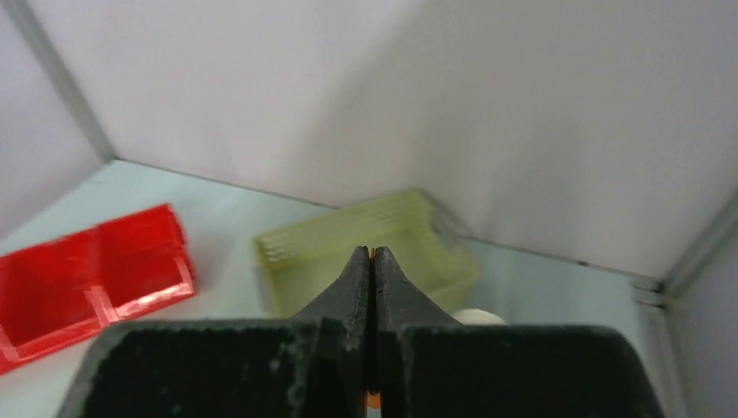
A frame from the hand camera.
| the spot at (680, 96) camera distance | 17 inches |
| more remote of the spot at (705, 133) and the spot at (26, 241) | the spot at (26, 241) |
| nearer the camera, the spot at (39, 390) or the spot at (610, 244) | the spot at (39, 390) |
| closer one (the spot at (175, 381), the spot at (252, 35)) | the spot at (175, 381) |
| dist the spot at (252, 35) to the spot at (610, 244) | 26 inches |
